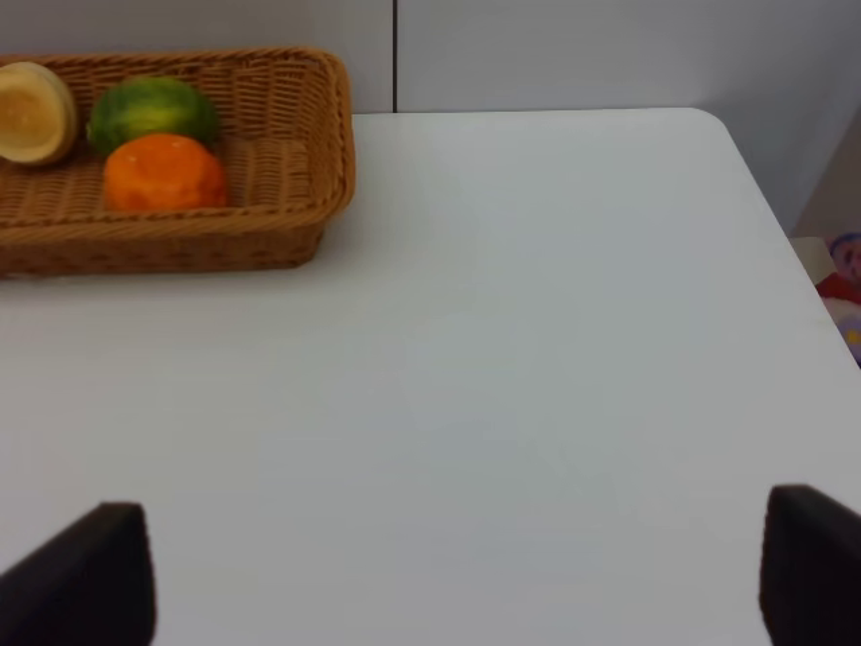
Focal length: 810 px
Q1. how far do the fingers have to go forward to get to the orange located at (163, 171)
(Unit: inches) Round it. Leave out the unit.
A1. 16

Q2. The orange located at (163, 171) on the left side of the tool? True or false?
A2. true

